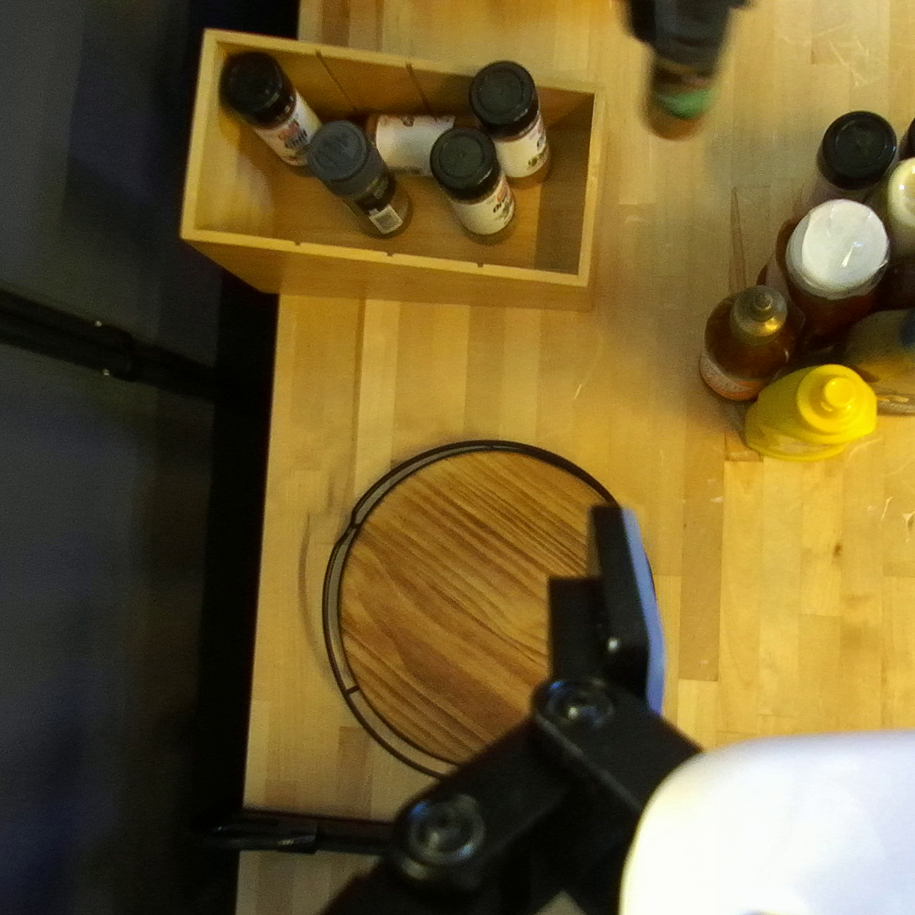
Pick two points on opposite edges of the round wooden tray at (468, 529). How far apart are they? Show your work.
Actual size ~ 24.0 cm
Edge pixels: (385, 746), (508, 442)
Apparent size = sqrt((508 - 385)**2 + (746 - 442)**2) = 328 px
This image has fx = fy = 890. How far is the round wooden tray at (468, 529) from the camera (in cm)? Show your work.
Depth = focal length * actual size / apparent size = 890 * 24.0 / 328 = 65.1 cm
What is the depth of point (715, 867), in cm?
7.0
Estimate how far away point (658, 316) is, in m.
0.673
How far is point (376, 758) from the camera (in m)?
0.676
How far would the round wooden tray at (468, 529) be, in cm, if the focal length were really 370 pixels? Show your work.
Depth = focal length * actual size / apparent size = 370 * 24.0 / 328 = 27.1 cm
